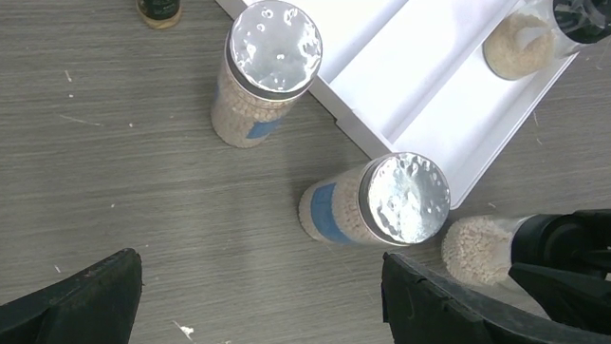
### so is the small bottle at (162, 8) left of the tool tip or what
yes

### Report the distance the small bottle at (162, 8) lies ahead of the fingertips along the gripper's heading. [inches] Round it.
10 in

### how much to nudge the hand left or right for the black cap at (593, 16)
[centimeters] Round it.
27 cm to the right

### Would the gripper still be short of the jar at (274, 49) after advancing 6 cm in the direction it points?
yes

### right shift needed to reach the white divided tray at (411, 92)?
yes

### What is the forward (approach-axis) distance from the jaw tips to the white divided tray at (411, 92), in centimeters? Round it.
28 cm

